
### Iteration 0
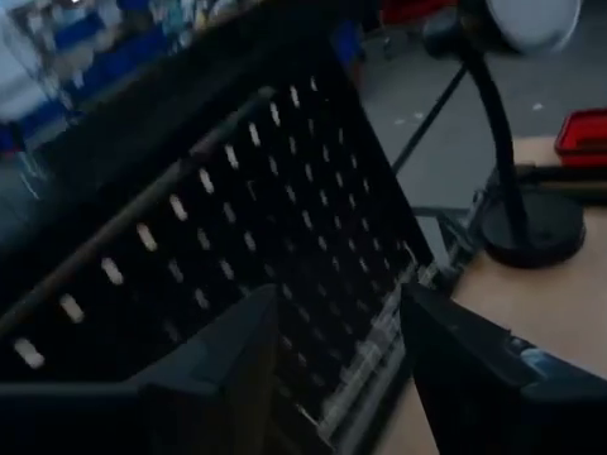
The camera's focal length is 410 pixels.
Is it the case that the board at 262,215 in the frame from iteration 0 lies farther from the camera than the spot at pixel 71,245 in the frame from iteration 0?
Yes

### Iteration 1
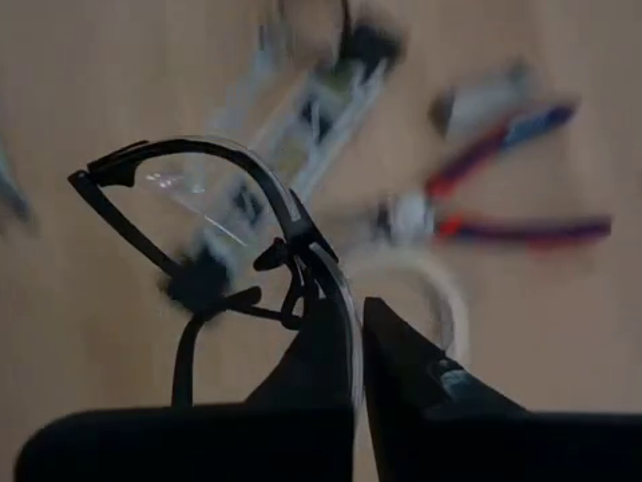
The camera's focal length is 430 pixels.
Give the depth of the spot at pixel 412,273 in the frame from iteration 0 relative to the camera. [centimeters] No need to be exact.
52 centimeters
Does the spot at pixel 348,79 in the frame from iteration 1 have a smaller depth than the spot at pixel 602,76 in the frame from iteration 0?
Yes
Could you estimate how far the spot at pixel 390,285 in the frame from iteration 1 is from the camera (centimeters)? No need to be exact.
29 centimeters
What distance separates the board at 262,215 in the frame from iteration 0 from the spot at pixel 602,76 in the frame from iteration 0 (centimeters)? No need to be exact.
248 centimeters
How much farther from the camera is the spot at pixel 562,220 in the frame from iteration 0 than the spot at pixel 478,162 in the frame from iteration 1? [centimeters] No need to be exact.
24 centimeters
